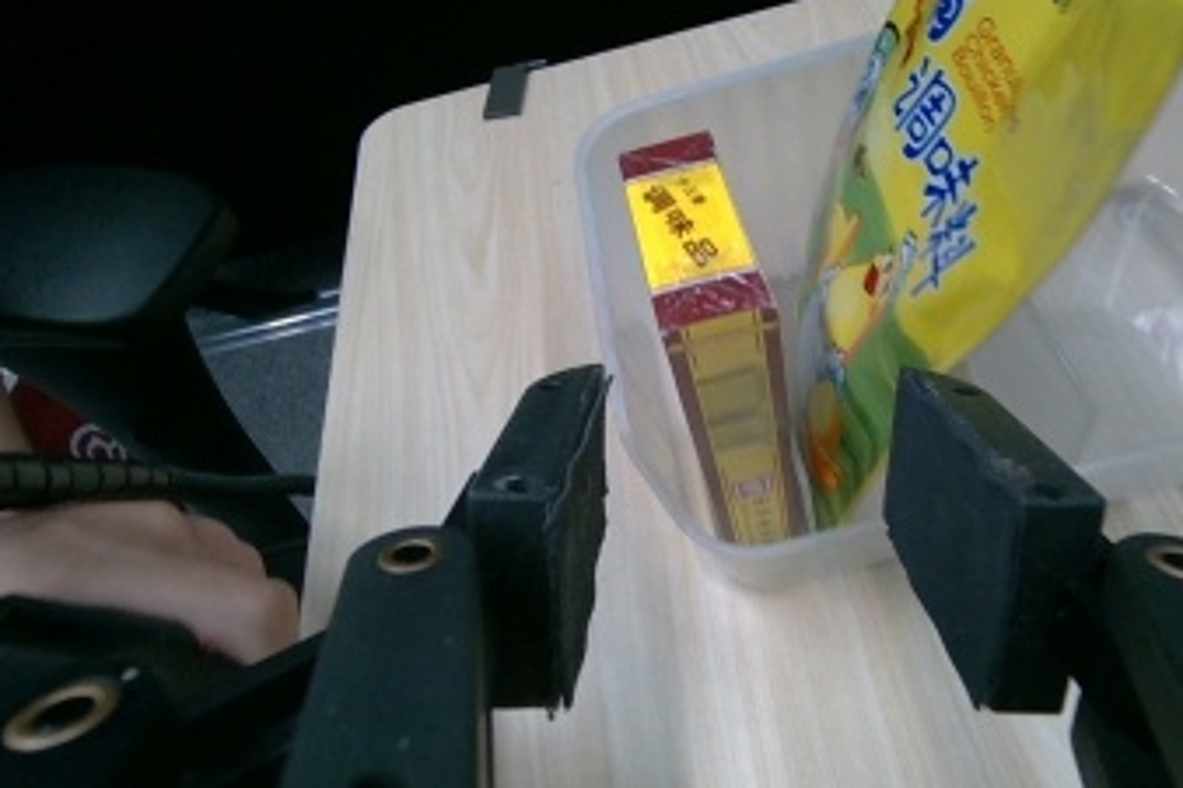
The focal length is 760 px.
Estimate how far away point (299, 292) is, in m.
1.210
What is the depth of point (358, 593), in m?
0.061
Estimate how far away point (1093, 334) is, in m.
0.276
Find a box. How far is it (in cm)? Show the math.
Pixel: (715, 323)
Endpoints: (669, 355), (777, 325)
Size in pixels = √((777 − 669)² + (355 − 325)²) = 112 px
Actual size ≈ 2.2 cm
Distance = focal length × actual size / size in pixels = 760 × 2.2 / 112 = 14.9 cm
